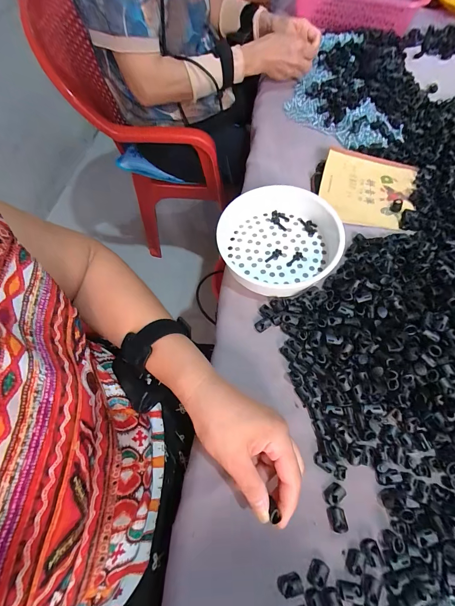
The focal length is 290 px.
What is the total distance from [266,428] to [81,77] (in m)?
0.870

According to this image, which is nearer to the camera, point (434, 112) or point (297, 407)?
point (297, 407)

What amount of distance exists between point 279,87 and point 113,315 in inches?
23.86

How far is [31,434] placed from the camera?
196 mm

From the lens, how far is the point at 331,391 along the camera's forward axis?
333mm

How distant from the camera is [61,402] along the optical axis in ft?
0.691

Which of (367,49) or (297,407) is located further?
(367,49)

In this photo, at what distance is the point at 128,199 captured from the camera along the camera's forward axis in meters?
1.193

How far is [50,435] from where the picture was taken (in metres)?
0.204

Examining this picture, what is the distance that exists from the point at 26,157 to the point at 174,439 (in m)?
1.438

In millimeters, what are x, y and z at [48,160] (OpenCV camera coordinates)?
(-771, -613, 1254)

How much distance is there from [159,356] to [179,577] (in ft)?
0.693

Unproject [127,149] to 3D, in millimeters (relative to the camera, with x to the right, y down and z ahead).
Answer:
(-259, -400, 757)

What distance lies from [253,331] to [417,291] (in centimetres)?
19.8

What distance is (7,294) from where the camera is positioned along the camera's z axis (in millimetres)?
210

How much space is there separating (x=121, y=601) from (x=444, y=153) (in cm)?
74.7

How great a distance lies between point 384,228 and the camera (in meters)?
0.438

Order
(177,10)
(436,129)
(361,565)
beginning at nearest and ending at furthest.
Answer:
(361,565) < (436,129) < (177,10)

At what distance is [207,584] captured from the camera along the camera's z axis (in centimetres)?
27.7

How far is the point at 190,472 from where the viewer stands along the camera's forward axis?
1.028 ft

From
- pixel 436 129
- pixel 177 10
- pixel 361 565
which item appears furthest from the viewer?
pixel 177 10

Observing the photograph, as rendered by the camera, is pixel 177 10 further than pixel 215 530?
Yes

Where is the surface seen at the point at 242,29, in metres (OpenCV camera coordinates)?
(0.034, -0.612, 0.650)
